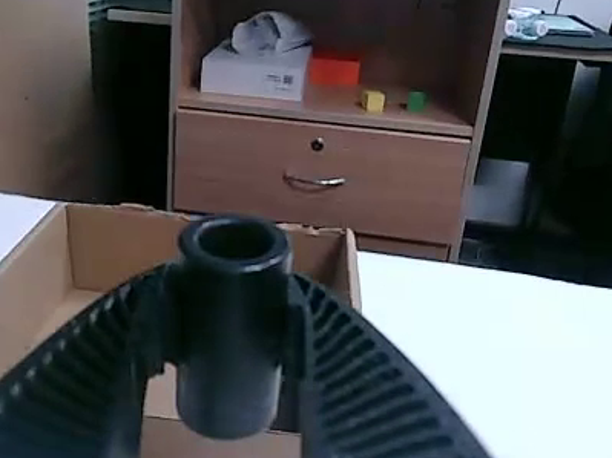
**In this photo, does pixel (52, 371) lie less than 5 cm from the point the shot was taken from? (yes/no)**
No

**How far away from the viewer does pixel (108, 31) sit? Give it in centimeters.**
133.3 cm

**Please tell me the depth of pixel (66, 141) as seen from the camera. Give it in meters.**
1.229 m

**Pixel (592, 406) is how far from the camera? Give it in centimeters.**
31.7 cm

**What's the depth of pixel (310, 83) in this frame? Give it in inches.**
47.7 in

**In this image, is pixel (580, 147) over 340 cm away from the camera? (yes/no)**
No

